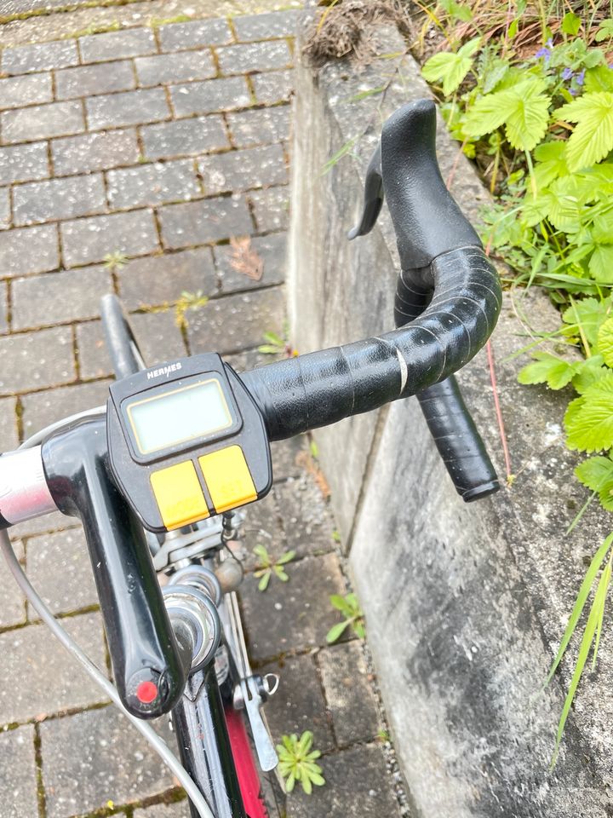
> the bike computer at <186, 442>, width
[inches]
Looks like 2.5 inches.
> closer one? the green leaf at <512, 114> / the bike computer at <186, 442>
Pretty sure it's the bike computer.
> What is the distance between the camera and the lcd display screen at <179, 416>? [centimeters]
About 34.7 centimeters from the camera.
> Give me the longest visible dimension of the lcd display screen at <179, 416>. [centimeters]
3.9 centimeters, roughly.
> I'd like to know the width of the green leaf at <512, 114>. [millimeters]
My estimate is 61 millimeters.
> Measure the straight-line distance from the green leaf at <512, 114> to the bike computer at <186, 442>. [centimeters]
It's about 39.1 centimeters.
